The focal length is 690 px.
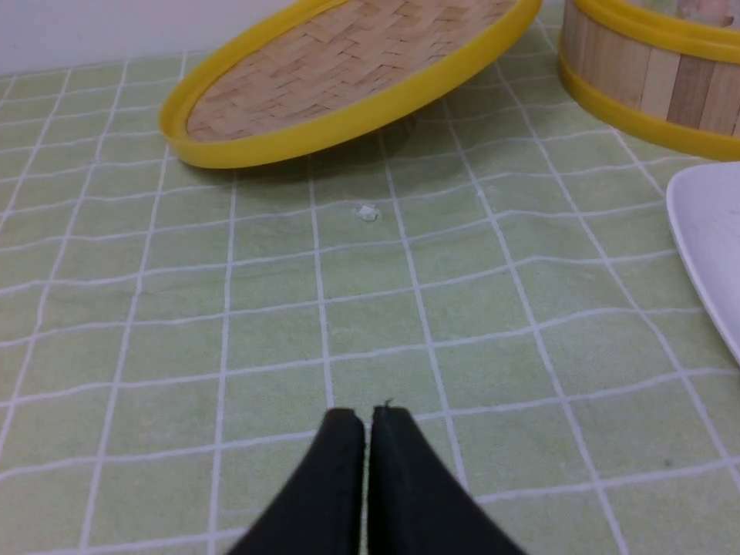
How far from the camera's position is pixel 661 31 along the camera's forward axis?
0.385m

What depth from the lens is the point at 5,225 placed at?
1.372 ft

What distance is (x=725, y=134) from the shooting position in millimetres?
395

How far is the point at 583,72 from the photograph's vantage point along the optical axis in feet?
1.480

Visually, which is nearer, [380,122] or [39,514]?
[39,514]

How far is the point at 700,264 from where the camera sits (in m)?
0.321

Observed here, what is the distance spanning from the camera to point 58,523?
10.21 inches

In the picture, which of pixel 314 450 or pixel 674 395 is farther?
pixel 674 395

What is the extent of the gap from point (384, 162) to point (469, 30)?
0.318 ft

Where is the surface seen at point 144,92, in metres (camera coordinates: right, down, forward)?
(-0.175, -0.144, 0.541)

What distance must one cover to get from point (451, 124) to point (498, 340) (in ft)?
0.644

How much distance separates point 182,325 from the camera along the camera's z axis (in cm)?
33.7

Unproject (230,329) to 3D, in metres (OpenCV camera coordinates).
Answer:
(-0.067, 0.025, 0.333)

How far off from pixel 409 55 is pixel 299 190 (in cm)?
12.7

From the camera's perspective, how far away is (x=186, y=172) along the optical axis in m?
0.446

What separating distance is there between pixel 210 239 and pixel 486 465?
0.205 meters

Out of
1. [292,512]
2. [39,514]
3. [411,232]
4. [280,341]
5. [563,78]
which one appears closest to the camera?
[292,512]

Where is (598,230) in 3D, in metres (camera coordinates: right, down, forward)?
(0.118, -0.025, 0.365)

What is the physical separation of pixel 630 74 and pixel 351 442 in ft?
1.236

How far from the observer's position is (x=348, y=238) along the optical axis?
0.379m

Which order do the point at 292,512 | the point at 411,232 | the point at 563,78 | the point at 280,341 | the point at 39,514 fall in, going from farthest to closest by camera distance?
the point at 563,78 > the point at 411,232 > the point at 280,341 > the point at 39,514 > the point at 292,512

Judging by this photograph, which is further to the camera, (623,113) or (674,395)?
(623,113)

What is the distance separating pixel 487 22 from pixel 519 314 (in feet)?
0.656
